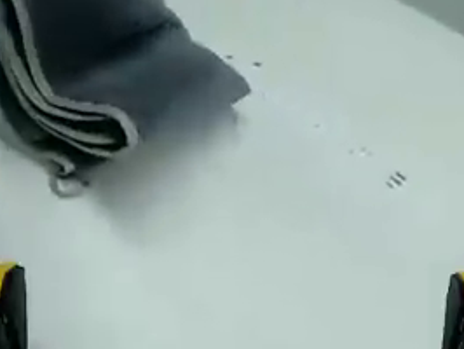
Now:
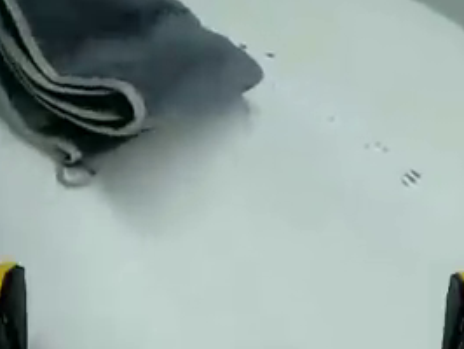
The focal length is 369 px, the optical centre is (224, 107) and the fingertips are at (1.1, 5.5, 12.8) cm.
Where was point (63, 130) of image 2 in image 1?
[57, 145]
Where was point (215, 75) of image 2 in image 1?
[203, 89]
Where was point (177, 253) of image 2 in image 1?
[168, 262]
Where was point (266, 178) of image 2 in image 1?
[254, 187]
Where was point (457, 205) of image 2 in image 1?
[444, 206]
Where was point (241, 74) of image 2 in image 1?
[228, 87]
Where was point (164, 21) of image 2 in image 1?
[155, 35]
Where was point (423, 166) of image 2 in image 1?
[408, 169]
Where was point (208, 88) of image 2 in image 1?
[197, 101]
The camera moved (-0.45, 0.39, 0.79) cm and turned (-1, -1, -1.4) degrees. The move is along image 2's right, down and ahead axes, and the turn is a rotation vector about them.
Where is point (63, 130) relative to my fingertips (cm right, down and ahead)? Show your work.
Match in image 1: (57, 145)
Lens distortion: too large to triangulate
Depth by eye: about 25.7 cm
Right of the camera: about -12.1 cm
Down from the camera: about 1.7 cm
From the fingertips = (right, down, depth) - fingertips = (-12.1, 1.7, 25.7) - (1.1, 5.5, 12.8) = (-13.2, -3.8, 12.9) cm
If I closed now, would that point be between the fingertips? no
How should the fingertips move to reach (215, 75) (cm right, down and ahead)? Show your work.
Match in image 1: (203, 89)
Lens distortion: small
Without the rotation = (203, 89) rotated by (1, 1, 1.4) degrees = (210, 82)
Parallax in y = 82 - 75 = 7 px, too small to triangulate
Depth by eye: about 27.5 cm
Right of the camera = (x - centre x) * depth / focal length = (215 - 224) * 27.5 / 369 = -0.7 cm
Down from the camera = (y - centre y) * depth / focal length = (75 - 107) * 27.5 / 369 = -2.4 cm
From the fingertips = (right, down, depth) - fingertips = (-0.7, -2.4, 27.5) - (1.1, 5.5, 12.8) = (-1.8, -7.9, 14.7) cm
If I closed now, would that point be between the fingertips? no
